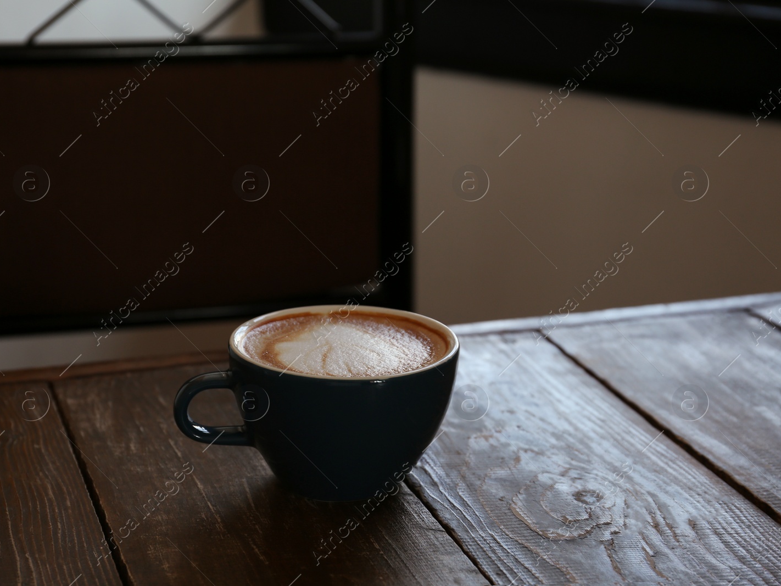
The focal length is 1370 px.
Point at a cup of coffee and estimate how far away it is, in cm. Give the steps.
Position in the image: (333, 395)
Opposite edges: (174, 413), (454, 379)
Apparent size = √((454 - 174)² + (413 - 379)²) = 282 px
Actual size ≈ 12.1 cm
Distance from the camera = focal length · actual size / apparent size = 1370 · 12.1 / 282 = 58.8 cm
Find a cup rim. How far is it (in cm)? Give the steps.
Position in the image: (336, 307)
Opposite edges: (231, 338), (457, 341)
Apparent size = √((457 - 231)² + (341 - 338)²) = 226 px
Actual size ≈ 10.3 cm
Distance from the camera = focal length · actual size / apparent size = 1370 · 10.3 / 226 = 62.4 cm
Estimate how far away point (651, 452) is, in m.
0.65
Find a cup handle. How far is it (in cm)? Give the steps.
Position in the image: (206, 430)
Opposite edges: (188, 380), (228, 445)
Apparent size = √((228 - 188)² + (445 - 380)²) = 76 px
Actual size ≈ 3.3 cm
Distance from the camera = focal length · actual size / apparent size = 1370 · 3.3 / 76 = 59.5 cm
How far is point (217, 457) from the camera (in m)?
0.64
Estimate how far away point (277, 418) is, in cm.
57.8
